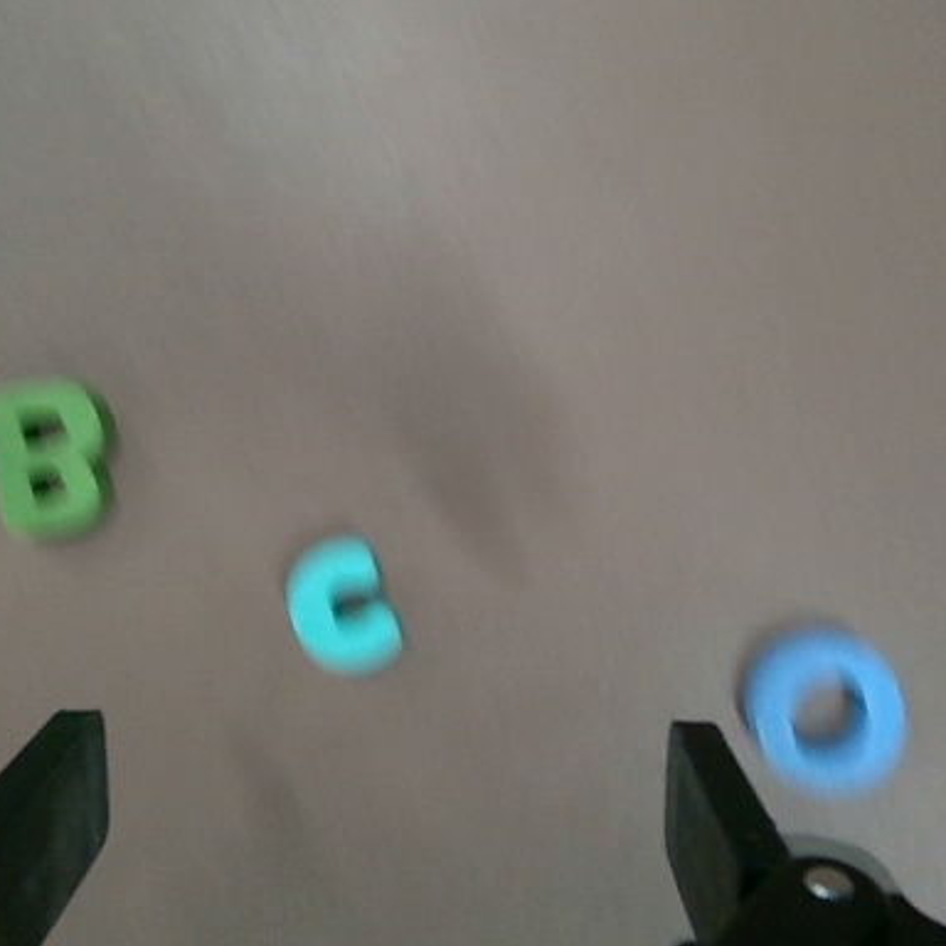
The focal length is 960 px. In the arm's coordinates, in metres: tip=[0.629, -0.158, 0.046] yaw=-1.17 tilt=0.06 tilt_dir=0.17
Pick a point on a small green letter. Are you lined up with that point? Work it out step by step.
Small green letter: at (50, 429)
Where the gripper would land: (400, 675)
Error right in the picture ~ -0.076 m
Error up in the picture ~ 0.057 m
Picture right, in the arm's axes = (cos(yaw), sin(yaw)) = (cos(-1.17), sin(-1.17)) = (0.390, -0.921)
Picture up, in the arm's axes = (-sin(yaw), cos(yaw)) = (0.921, 0.390)
Move = error right * picture right + error up * picture up = -0.076 * (0.390, -0.921) + 0.057 * (0.921, 0.390) = (0.023, 0.092) m
Target = tip + move = (0.629, -0.158) + (0.023, 0.092) = (0.652, -0.066) m
Distance to move = sqrt(0.023**2 + 0.092**2) = 0.095 m
Lined up (within 0.02 m)? 0.095 >= 0.02, so no
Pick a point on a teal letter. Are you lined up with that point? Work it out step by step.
Teal letter: at (346, 626)
Where the gripper would land: (400, 675)
Error right in the picture ~ -0.011 m
Error up in the picture ~ 0.013 m
Picture right, in the arm's axes = (cos(yaw), sin(yaw)) = (cos(-1.17), sin(-1.17)) = (0.390, -0.921)
Picture up, in the arm's axes = (-sin(yaw), cos(yaw)) = (0.921, 0.390)
Move = error right * picture right + error up * picture up = -0.011 * (0.390, -0.921) + 0.013 * (0.921, 0.390) = (0.008, 0.015) m
Target = tip + move = (0.629, -0.158) + (0.008, 0.015) = (0.637, -0.143) m
Distance to move = sqrt(0.008**2 + 0.015**2) = 0.017 m
Lined up (within 0.02 m)? 0.017 < 0.02, so yes
